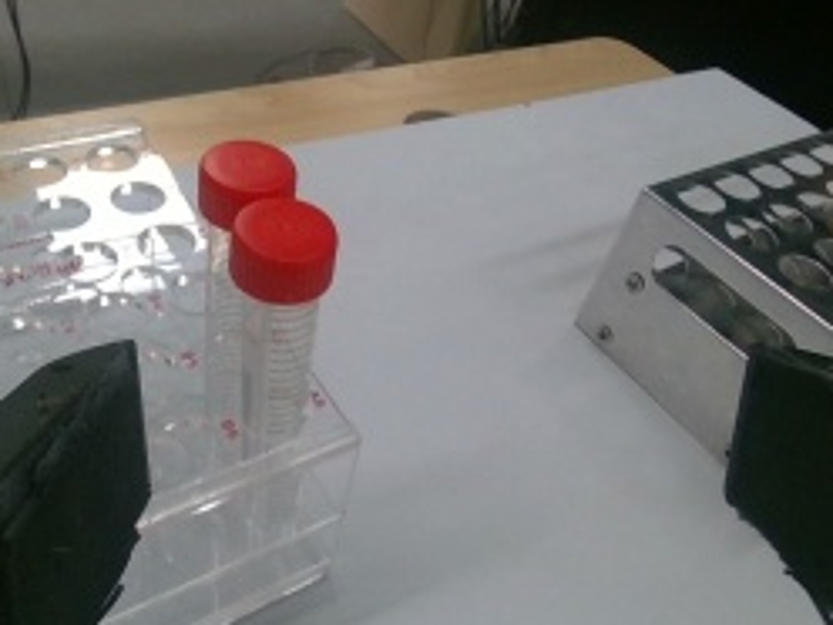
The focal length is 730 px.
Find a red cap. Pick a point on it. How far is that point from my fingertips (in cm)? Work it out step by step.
Where the fingertips would meet: pixel (428, 411), depth: about 11.2 cm
Red cap: pixel (287, 233), depth: about 13.9 cm
Forward = object depth - fingertip depth = 13.9 - 11.2 = 2.7 cm
Right of the fingertips: about -2.4 cm
Down from the fingertips: about -3.2 cm
Straight-line distance = sqrt(forward^2 + right^2 + down^2) = sqrt(2.7^2 + (-2.4)^2 + (-3.2)^2) = 4.8 cm
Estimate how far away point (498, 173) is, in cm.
40.6
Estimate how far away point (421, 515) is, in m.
0.250
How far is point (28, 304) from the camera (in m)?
0.196
